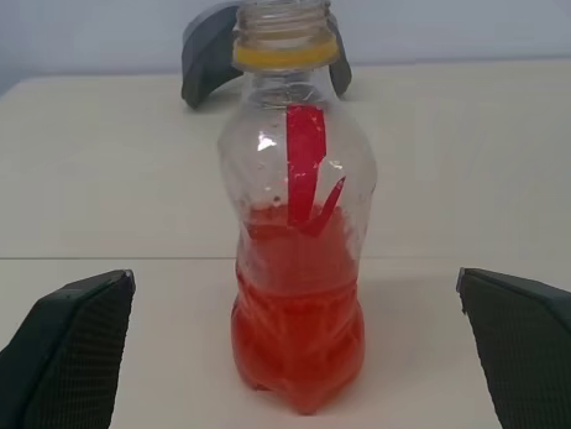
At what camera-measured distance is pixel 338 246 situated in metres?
0.173

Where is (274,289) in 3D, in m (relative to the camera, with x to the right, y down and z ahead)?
(-0.004, 0.027, 0.177)

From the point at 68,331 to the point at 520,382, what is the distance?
7.2 cm

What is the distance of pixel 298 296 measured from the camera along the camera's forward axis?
0.577 ft

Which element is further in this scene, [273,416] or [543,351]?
[273,416]

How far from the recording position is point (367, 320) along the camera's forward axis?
245 millimetres

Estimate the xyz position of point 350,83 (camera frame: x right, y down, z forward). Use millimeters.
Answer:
(69, -139, 535)

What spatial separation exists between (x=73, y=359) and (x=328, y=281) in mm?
117

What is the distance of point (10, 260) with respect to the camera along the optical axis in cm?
30.3

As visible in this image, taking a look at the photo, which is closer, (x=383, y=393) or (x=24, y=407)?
(x=24, y=407)

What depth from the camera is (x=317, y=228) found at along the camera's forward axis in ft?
0.539

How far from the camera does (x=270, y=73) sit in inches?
6.52

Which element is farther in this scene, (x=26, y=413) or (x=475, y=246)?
(x=475, y=246)

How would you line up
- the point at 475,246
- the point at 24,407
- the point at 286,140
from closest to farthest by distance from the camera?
the point at 24,407, the point at 286,140, the point at 475,246

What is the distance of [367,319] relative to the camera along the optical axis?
0.245m

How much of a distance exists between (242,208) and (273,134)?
0.093 feet

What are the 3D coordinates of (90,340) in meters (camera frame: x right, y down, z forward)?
(-0.031, 0.020, 0.076)

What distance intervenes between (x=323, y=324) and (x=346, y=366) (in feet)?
0.088

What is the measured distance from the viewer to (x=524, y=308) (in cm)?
8.1

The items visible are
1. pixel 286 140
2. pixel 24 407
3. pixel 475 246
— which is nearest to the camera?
pixel 24 407

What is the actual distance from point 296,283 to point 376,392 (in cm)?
7.5

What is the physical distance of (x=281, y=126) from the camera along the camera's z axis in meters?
0.160

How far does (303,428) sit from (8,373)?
16.0 centimetres
